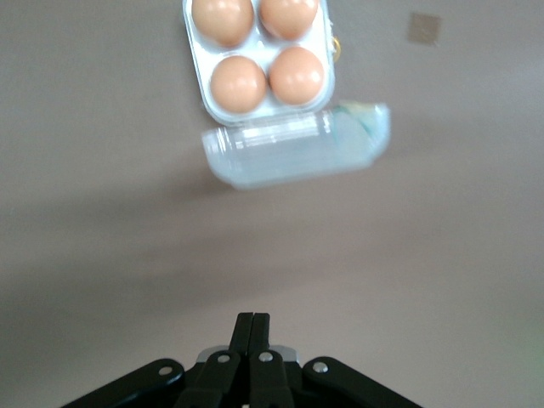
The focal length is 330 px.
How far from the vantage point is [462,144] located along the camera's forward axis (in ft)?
1.058

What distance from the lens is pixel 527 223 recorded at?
0.360m

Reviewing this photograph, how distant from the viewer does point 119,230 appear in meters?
0.298

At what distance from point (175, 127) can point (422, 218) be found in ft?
0.846

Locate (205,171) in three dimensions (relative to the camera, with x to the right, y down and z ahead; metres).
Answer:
(-0.062, -0.033, 0.295)

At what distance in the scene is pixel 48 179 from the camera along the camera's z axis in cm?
27.8

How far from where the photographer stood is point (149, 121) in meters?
0.277

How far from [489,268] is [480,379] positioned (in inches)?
6.24

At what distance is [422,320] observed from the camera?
37.5 centimetres

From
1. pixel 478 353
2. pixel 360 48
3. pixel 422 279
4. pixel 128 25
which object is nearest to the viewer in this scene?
pixel 128 25

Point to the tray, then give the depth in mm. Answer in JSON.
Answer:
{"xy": [209, 66], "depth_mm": 245}

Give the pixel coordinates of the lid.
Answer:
(297, 153)

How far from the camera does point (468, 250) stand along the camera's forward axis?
358 mm

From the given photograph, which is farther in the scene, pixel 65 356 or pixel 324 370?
pixel 65 356

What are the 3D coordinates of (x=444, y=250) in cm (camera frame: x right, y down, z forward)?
(18.4, 4.6, 35.4)

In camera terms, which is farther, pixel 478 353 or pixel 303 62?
pixel 478 353

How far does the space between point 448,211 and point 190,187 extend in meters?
0.261

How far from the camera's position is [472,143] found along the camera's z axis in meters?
0.324

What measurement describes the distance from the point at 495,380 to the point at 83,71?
569 mm
